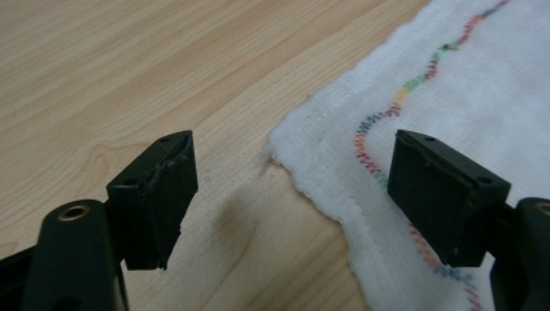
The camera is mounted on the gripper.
How far from the camera would you say the spot at x=47, y=195 is? No need to be exact.

It's 13 cm away.

How far from the camera would you say the spot at x=340, y=26 is? No need to be exact.

It's 15 cm away.

How far from the camera would you say the spot at x=214, y=280 is? No need to be exact.

It's 11 cm away.

How far from the camera would you say the spot at x=371, y=132 is? No need to be exact.

It's 13 cm away.

